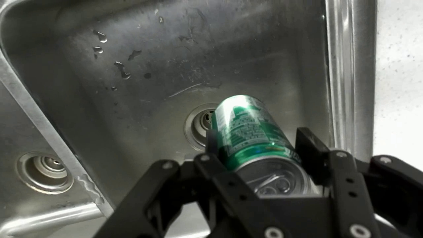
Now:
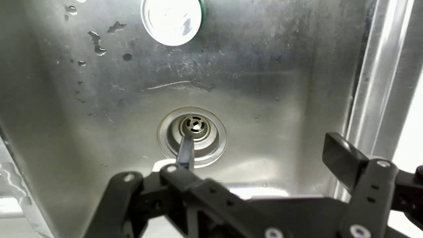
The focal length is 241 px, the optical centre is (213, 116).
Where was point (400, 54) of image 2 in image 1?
[354, 33]
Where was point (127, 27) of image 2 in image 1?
[142, 53]
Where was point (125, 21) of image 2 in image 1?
[140, 48]
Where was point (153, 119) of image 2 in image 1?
[178, 120]
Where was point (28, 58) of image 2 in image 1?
[77, 94]
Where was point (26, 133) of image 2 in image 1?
[89, 151]
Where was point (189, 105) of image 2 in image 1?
[204, 103]
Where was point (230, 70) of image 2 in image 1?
[231, 68]
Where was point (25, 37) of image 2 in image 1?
[71, 79]
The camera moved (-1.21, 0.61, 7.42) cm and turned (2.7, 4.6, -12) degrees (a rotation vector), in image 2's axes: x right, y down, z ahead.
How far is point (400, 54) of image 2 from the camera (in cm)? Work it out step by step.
Same point in image 1: (354, 33)
Lens distortion: small
With the camera's turn undone = (354, 33) rotated by (-2.7, -4.6, 12) degrees = (340, 76)
Disparity in x = 340 − 400 = -60 px
Pixels from centre = 340 − 213 = 127 px
Depth = (focal length × move right − pixels from centre × move ahead) ÷ disparity = (241 × (-1.21) − 127 × 7.42) ÷ (-60) = (-291.61 − 942.34) ÷ (-60) = -1233.95 ÷ (-60) = 20.6 cm
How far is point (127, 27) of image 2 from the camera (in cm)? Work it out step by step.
Same point in image 1: (142, 53)
Lens distortion: small
With the camera's turn undone = (142, 53) rotated by (-2.7, -4.6, 12) degrees = (135, 48)
Disparity in y = 48 − 27 = 21 px
Pixels from centre = 48 − 116 = -68 px
Depth = (focal length × move down − pixels from centre × move ahead) ÷ disparity = (241 × 0.61 − (-68) × 7.42) ÷ 21 = (147.01 − (-504.56)) ÷ 21 = 651.57 ÷ 21 = 31.0 cm
